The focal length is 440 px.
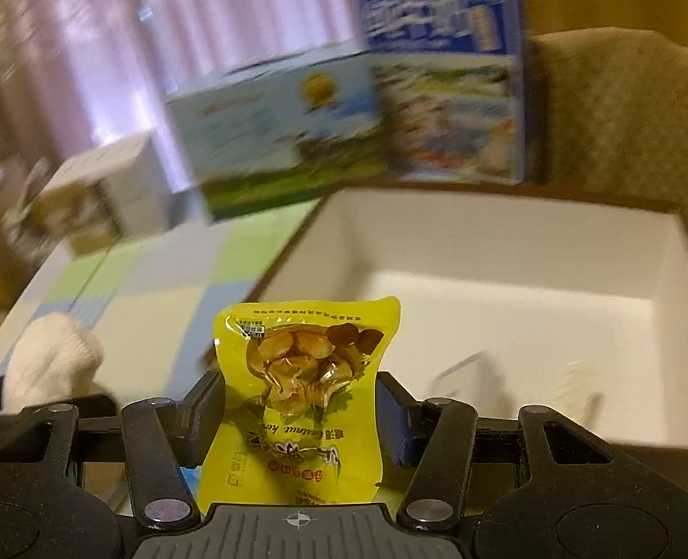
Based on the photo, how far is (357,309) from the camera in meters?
0.17

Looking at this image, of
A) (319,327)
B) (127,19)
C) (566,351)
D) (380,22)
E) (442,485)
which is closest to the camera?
(442,485)

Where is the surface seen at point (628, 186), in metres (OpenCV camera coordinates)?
(0.510, -0.160, 0.668)

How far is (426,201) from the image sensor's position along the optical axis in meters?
0.42

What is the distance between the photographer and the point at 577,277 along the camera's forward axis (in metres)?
0.41

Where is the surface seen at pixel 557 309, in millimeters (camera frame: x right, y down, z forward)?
(215, 30, 412)

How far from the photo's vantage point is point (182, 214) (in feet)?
2.28

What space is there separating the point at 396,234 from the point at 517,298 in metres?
0.14

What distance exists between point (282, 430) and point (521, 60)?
1.708 ft

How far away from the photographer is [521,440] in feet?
0.26

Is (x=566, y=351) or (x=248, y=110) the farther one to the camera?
(x=248, y=110)

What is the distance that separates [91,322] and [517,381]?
0.51m

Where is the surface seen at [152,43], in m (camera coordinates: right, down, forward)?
(-0.651, -0.829, 1.302)

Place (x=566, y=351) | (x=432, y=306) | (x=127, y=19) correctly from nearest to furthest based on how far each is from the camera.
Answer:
(x=566, y=351)
(x=432, y=306)
(x=127, y=19)

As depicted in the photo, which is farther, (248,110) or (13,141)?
(13,141)

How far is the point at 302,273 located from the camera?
1.290ft

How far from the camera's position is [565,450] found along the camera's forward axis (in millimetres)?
78

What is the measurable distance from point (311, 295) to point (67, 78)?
1584 mm

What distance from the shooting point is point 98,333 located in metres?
0.50

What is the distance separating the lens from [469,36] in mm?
489

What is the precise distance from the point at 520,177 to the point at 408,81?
204 millimetres

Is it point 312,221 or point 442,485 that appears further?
point 312,221

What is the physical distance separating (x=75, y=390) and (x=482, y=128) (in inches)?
22.14
